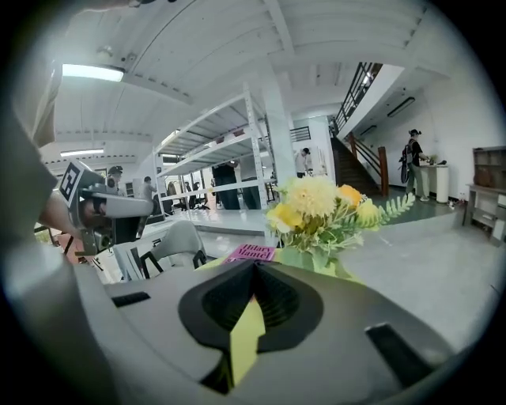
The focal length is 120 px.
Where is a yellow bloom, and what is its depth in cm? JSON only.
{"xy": [283, 218], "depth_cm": 15.5}
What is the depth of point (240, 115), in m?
1.287
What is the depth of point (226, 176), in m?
2.120
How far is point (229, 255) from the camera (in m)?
0.450
